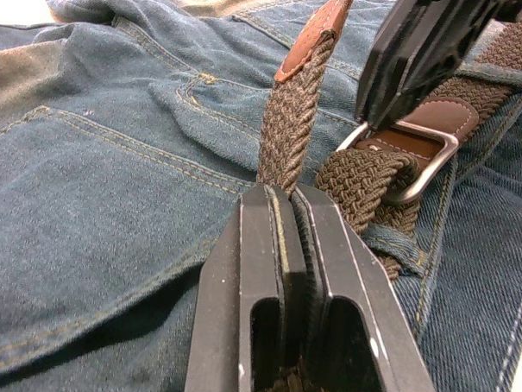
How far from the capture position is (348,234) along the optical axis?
6.9 centimetres

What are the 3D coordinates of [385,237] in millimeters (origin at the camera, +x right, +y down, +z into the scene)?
(44, 14, 120)

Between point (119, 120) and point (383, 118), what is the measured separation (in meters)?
0.16

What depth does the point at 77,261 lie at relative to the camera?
142mm

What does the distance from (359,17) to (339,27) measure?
0.24 metres

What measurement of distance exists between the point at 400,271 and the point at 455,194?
5.5 cm

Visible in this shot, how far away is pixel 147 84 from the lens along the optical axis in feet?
0.79

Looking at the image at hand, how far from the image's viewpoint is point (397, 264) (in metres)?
0.12

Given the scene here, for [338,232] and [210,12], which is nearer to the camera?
[338,232]

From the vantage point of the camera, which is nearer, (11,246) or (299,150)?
(299,150)

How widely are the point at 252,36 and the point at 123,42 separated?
0.10m

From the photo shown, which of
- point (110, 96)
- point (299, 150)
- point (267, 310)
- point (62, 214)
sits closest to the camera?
point (267, 310)

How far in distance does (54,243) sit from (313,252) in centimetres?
13.1

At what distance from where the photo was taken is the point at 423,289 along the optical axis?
0.372ft

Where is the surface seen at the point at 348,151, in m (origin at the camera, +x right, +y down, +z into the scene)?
(0.032, -0.017, 0.126)

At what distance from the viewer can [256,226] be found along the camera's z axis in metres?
0.07

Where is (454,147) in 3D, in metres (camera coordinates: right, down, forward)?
(0.082, -0.021, 0.143)

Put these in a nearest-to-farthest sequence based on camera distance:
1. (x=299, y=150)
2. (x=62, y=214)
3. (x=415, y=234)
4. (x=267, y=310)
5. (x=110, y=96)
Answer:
1. (x=267, y=310)
2. (x=299, y=150)
3. (x=415, y=234)
4. (x=62, y=214)
5. (x=110, y=96)

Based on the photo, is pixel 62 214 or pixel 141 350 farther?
pixel 62 214

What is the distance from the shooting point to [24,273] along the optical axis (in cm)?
13.6

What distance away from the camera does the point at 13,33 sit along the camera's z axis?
0.33 m

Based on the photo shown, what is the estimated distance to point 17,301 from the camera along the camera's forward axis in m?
0.13

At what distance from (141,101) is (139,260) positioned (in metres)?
0.13
